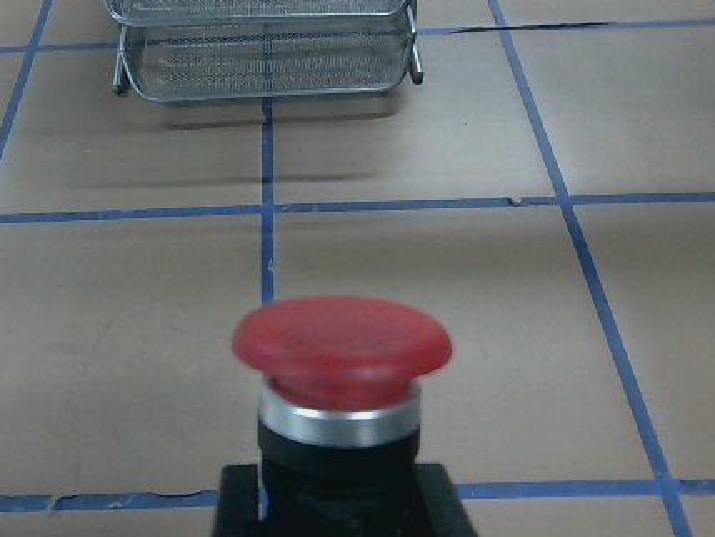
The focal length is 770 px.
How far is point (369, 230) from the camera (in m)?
0.608
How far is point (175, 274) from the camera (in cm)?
58.7
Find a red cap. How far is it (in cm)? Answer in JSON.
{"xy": [335, 352], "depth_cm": 12.4}
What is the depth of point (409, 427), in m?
0.130
